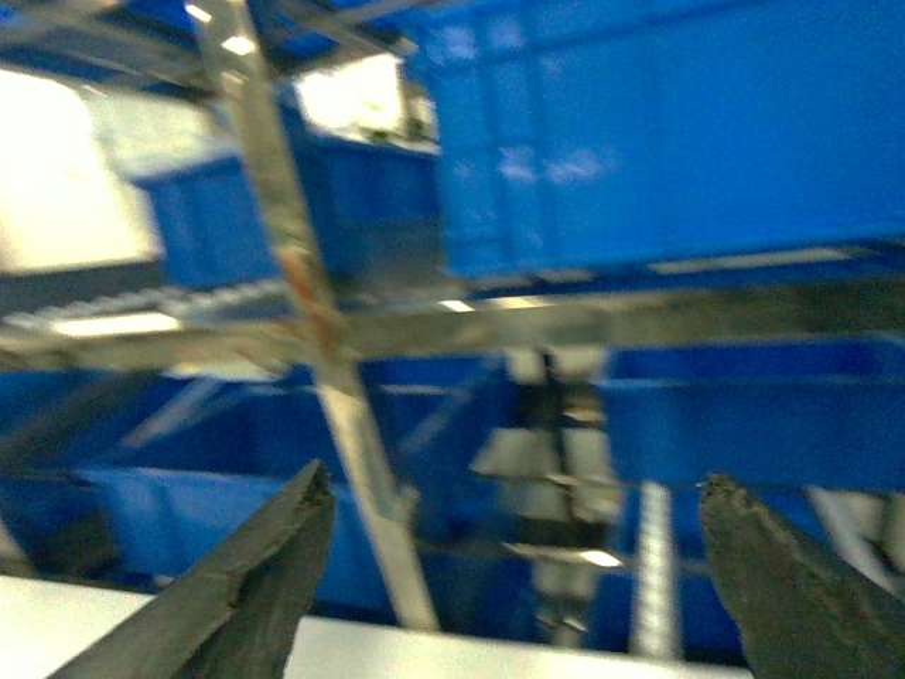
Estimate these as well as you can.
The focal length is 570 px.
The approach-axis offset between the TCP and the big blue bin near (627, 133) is 28.2 cm.
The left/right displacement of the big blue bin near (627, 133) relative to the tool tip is 8.5 cm right.
